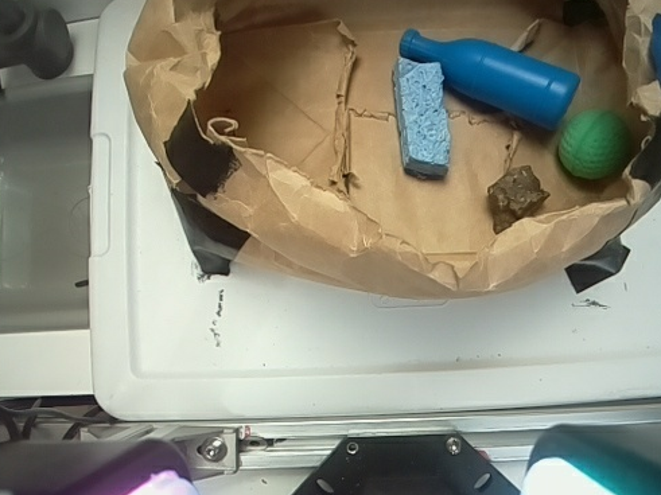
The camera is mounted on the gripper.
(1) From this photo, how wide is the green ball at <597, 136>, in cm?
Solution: 4.1
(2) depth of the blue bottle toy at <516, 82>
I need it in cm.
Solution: 24.7
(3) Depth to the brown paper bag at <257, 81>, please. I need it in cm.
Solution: 28.4
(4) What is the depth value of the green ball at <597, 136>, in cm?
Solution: 24.9
